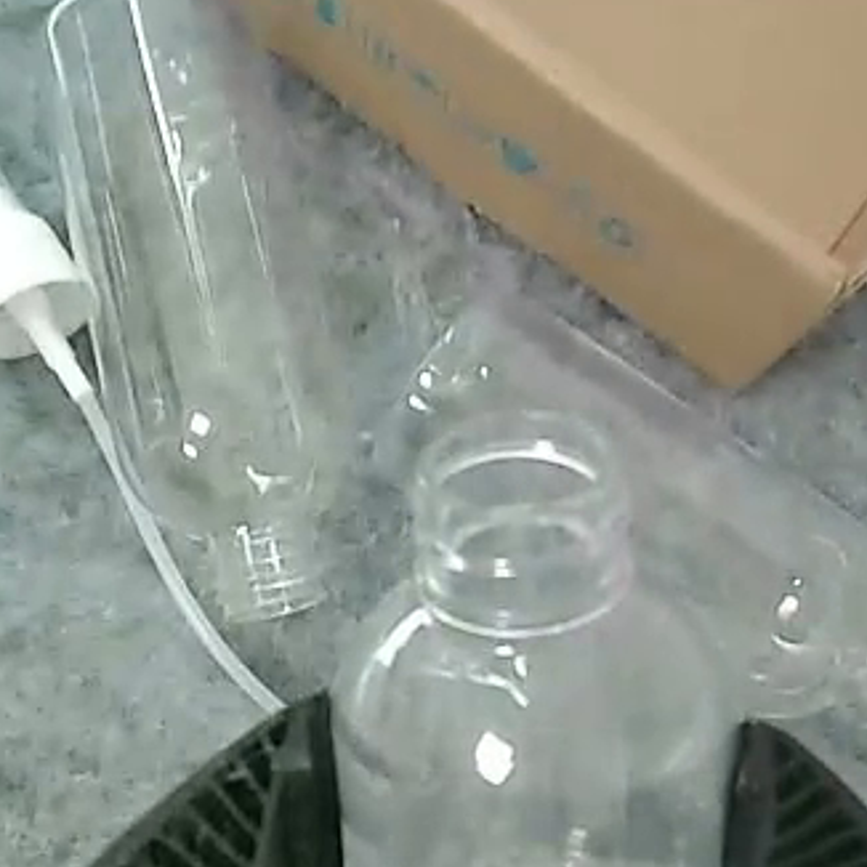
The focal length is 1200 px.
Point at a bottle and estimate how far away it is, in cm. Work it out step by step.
Location: (192, 251)
Edge pixels: (97, 317), (314, 276)
Apparent size = √((314 - 97)² + (317 - 276)²) = 221 px
Physical size ≈ 4.3 cm
Depth = focal length · physical size / apparent size = 1200 · 4.3 / 221 = 23.3 cm
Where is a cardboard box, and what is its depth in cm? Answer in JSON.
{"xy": [711, 113], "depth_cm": 26.5}
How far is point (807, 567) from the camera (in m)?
0.246
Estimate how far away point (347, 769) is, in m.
0.131
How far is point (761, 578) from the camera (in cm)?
24.4
